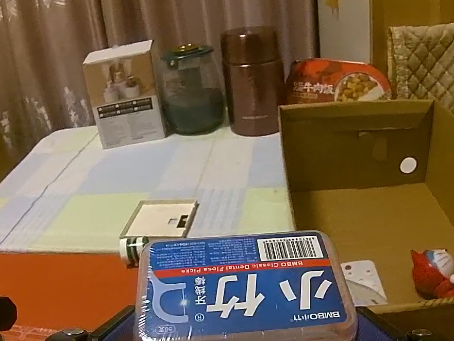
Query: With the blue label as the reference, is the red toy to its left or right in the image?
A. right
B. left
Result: A. right
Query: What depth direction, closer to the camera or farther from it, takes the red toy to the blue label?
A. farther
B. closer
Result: B. closer
